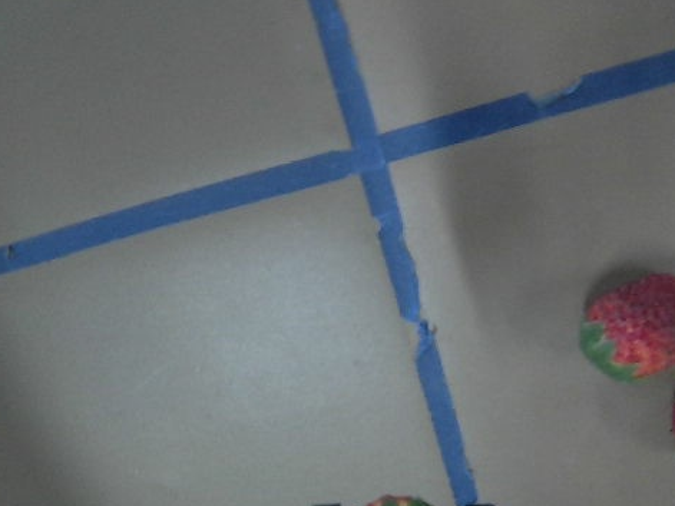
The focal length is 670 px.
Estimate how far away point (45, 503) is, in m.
0.289
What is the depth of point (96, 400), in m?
0.266
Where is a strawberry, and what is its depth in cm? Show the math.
Location: (632, 330)
Endpoints: (633, 283), (633, 380)
Apparent span = 380 − 283 = 97 px
True span ≈ 3.2 cm
Depth = focal length × true span / apparent span = 670 × 3.2 / 97 = 22.1 cm
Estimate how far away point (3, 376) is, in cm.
26.5
